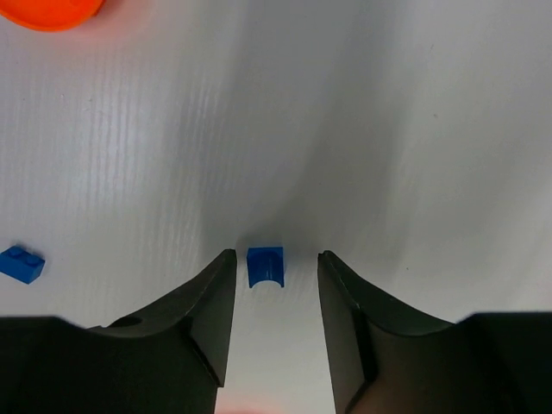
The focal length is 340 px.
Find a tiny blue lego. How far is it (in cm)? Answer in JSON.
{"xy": [265, 260], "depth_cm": 15.1}
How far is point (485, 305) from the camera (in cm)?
16.1
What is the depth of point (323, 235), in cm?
15.0
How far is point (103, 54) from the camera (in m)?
0.127
